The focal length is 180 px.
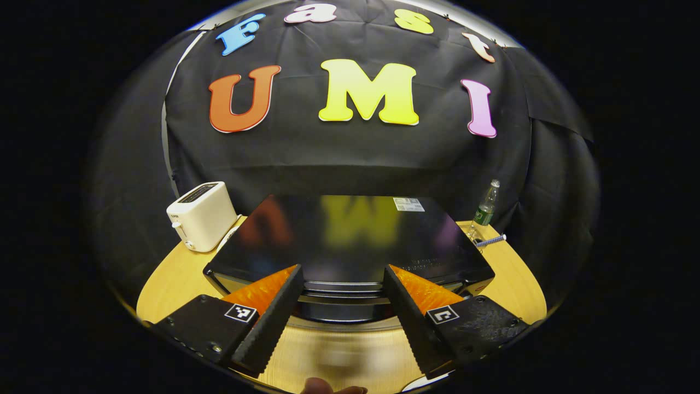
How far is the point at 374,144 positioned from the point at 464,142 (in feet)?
1.11

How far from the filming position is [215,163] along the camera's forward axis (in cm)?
48.1

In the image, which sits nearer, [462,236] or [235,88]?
[462,236]

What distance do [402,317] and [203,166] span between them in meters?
0.74

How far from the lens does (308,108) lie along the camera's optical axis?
0.45 meters

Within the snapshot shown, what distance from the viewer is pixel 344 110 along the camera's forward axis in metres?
0.46

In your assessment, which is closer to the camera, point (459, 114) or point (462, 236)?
point (462, 236)

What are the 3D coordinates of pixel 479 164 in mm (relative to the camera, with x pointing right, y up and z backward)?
(507, 166, -526)

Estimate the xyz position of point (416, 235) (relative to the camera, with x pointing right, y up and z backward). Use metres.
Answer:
(0.080, -0.044, -0.194)

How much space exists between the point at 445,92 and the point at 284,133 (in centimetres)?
57.4

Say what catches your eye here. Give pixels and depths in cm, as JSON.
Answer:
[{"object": "electric oven", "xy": [350, 241], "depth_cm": 18.6}]

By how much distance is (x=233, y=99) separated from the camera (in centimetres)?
39.9

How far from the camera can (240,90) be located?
38.7 centimetres

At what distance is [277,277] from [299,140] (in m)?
0.48

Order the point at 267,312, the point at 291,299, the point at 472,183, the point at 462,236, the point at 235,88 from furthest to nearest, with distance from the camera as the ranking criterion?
the point at 472,183, the point at 235,88, the point at 462,236, the point at 291,299, the point at 267,312

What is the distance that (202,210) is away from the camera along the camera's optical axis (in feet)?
1.04

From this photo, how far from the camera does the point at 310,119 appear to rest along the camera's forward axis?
46.4cm

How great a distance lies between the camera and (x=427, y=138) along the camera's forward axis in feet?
1.62
